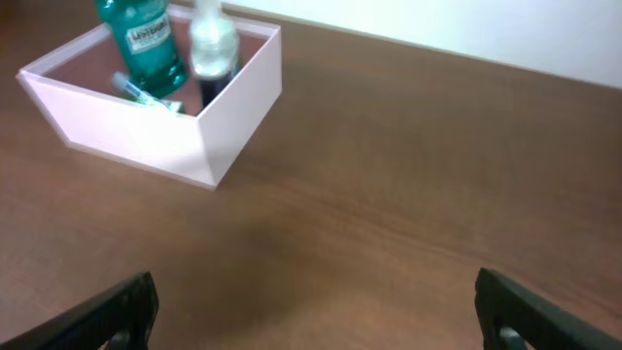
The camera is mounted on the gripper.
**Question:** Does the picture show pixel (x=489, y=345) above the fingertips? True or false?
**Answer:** False

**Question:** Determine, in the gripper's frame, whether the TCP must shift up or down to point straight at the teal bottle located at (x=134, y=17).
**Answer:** Up

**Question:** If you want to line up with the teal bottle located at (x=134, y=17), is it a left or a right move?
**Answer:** Left

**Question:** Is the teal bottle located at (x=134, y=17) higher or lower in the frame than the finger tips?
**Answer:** Higher

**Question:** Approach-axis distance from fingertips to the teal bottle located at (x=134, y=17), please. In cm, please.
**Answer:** 31.5 centimetres

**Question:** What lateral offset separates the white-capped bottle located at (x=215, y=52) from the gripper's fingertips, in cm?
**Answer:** Left 9.1 centimetres

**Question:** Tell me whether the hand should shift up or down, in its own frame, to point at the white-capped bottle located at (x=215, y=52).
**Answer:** Up

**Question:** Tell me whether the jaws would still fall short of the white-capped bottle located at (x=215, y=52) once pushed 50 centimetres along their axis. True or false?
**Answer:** False

